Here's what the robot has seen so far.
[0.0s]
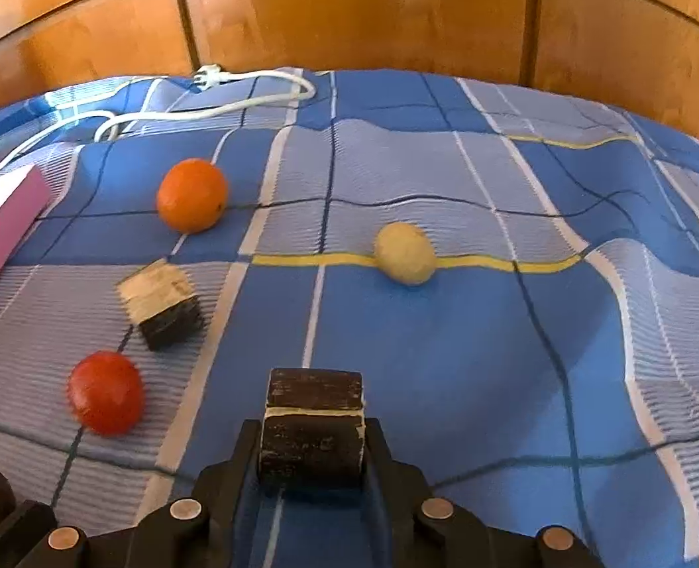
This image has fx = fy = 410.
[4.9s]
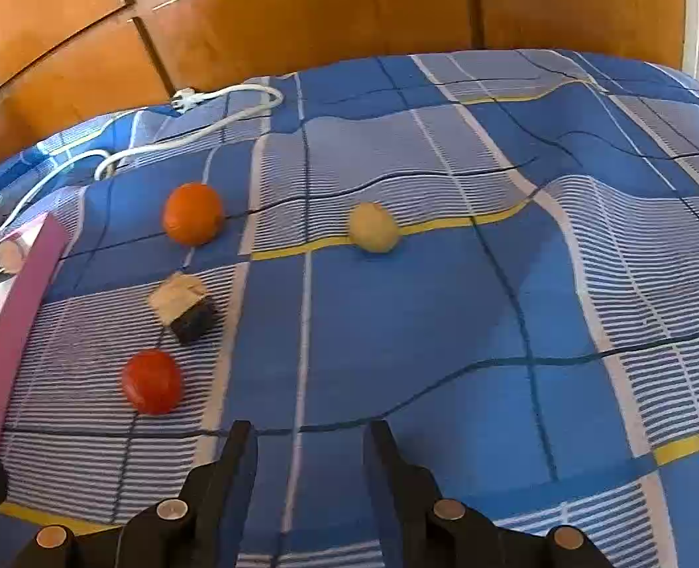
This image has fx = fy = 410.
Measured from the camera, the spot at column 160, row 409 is 15 centimeters away.
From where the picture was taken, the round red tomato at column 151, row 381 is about 15 centimeters away.
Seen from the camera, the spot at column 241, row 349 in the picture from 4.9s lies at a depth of 18 centimeters.
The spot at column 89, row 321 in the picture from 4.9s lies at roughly 21 centimeters from the camera.
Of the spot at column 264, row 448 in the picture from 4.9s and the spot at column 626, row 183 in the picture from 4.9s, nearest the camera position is the spot at column 264, row 448 in the picture from 4.9s.
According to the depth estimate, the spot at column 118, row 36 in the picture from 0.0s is 36 centimeters from the camera.
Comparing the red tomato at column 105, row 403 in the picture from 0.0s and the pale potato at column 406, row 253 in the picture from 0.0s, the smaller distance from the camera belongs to the red tomato.
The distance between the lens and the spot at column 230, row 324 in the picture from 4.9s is 19 centimeters.
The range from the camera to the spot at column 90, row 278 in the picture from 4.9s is 25 centimeters.
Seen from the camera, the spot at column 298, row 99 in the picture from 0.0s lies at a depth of 33 centimeters.
